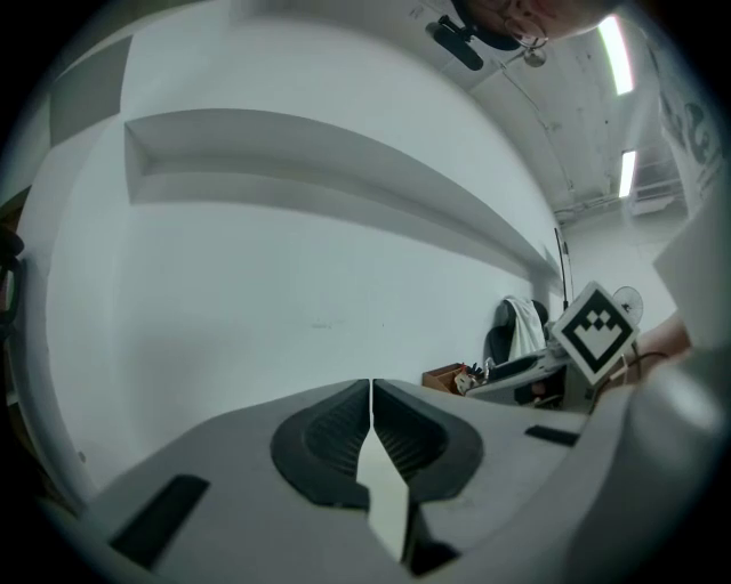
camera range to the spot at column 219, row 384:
300 millimetres
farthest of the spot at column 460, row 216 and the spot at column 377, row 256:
the spot at column 460, row 216
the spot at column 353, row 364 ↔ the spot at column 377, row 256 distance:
320 millimetres
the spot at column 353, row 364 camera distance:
449 millimetres
